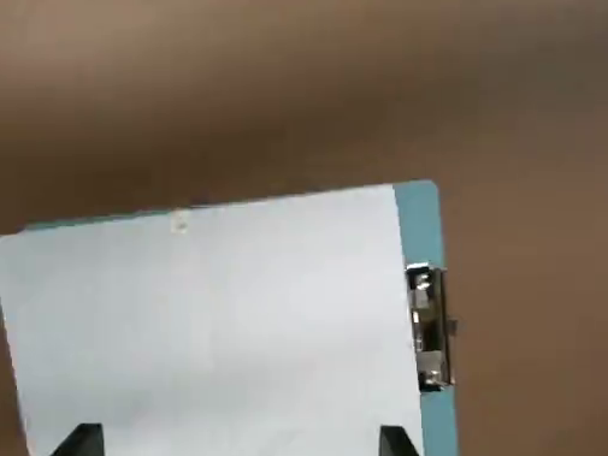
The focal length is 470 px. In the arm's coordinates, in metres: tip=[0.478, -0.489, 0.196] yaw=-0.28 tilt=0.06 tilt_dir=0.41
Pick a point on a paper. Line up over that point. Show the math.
Paper: at (234, 339)
Spot straight below the gripper: (249, 326)
Offset right in the picture ≈ -0.012 m
Offset up in the picture ≈ -0.011 m
Picture right, in the arm's axes = (cos(yaw), sin(yaw)) = (cos(-0.28), sin(-0.28)) = (0.961, -0.276)
Picture up, in the arm's axes = (-sin(yaw), cos(yaw)) = (0.276, 0.961)
Move = offset right · picture right + offset up · picture up = -0.012 · (0.961, -0.276) + (-0.011) · (0.276, 0.961) = (-0.015, -0.007) m
New position = tip + move = (0.478, -0.489) + (-0.015, -0.007) = (0.463, -0.496) m
Distance to move = √((-0.015)² + (-0.007)²) = 0.017 m
Lined up already (within 0.02 m)? 0.017 < 0.02, so yes
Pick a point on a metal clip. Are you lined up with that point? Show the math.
Metal clip: at (431, 325)
Spot straight below the gripper: (249, 326)
Offset right in the picture ≈ 0.135 m
Offset up in the picture ≈ -0.001 m
Picture right, in the arm's axes = (cos(yaw), sin(yaw)) = (cos(-0.28), sin(-0.28)) = (0.961, -0.276)
Picture up, in the arm's axes = (-sin(yaw), cos(yaw)) = (0.276, 0.961)
Move = offset right · picture right + offset up · picture up = 0.135 · (0.961, -0.276) + (-0.001) · (0.276, 0.961) = (0.129, -0.038) m
New position = tip + move = (0.478, -0.489) + (0.129, -0.038) = (0.607, -0.527) m
Distance to move = √(0.129² + (-0.038)²) = 0.134 m
Lined up (within 0.02 m)? 0.134 ≥ 0.02, so no
